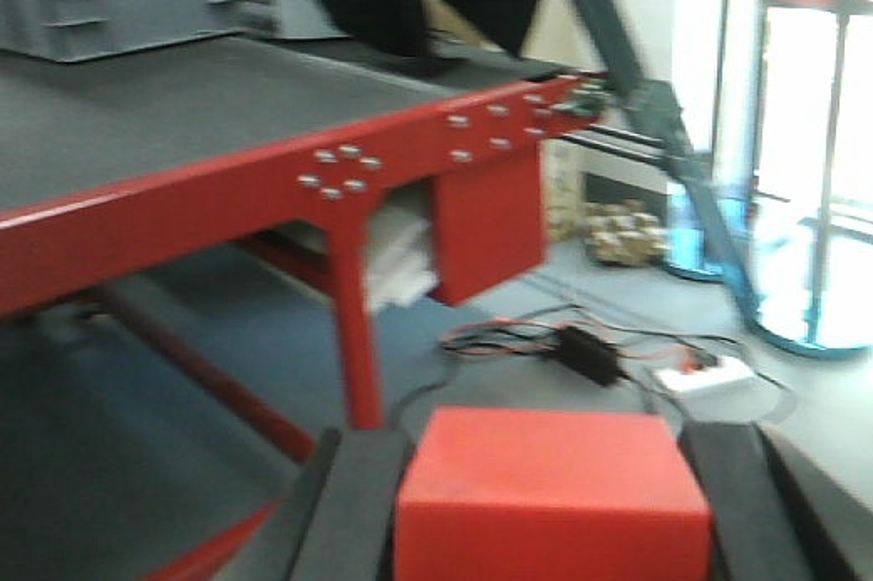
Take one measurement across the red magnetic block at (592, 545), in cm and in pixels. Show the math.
Real span ≈ 3.3 cm
Opposite edges: (396, 545), (709, 545)
Span in the image = 709 - 396 = 313 px
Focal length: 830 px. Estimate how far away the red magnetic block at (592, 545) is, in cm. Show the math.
Depth = focal length × real span / span in the image = 830 × 3.3 / 313 = 8.8 cm
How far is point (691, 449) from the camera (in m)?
0.101
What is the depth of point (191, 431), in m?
1.835
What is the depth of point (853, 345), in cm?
207.2
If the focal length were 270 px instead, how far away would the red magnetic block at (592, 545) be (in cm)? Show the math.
Depth = focal length × real span / span in the image = 270 × 3.3 / 313 = 2.8 cm
